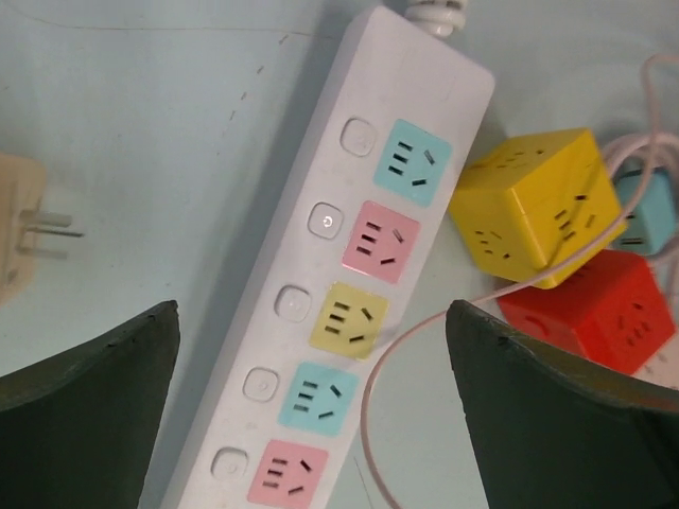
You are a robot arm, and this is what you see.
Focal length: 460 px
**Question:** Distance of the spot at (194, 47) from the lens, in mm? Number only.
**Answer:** 212

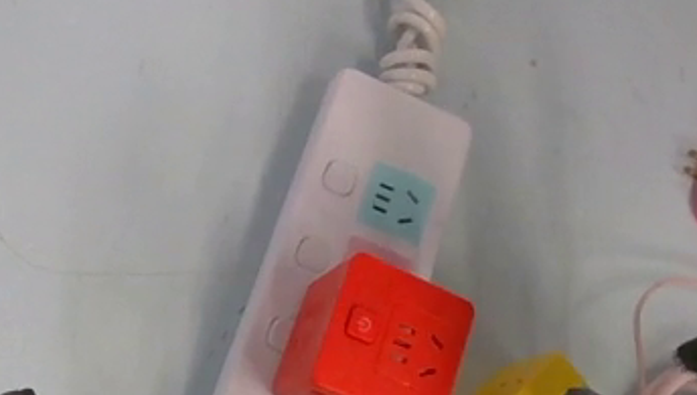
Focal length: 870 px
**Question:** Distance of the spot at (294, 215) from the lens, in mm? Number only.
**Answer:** 417

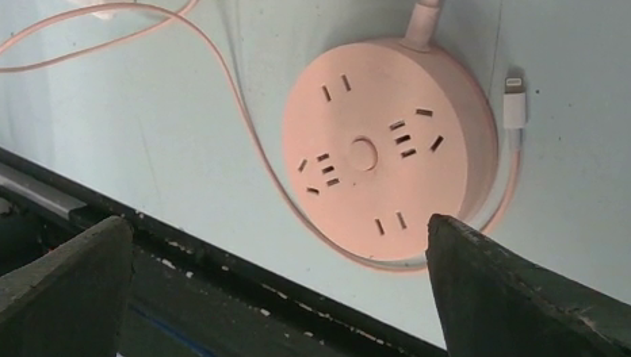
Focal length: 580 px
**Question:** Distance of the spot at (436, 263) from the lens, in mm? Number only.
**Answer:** 143

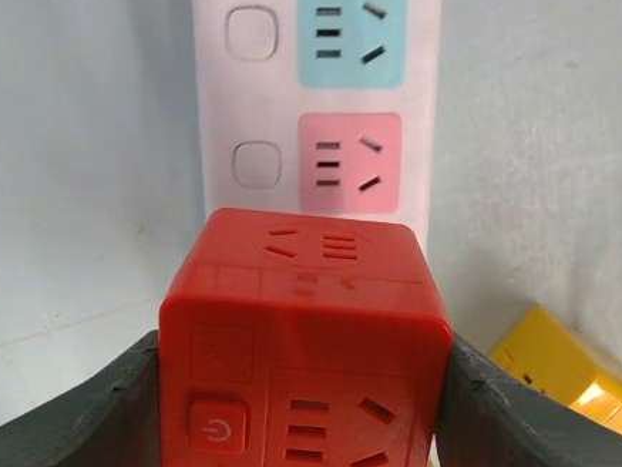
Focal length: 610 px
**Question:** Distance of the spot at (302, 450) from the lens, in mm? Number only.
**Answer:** 126

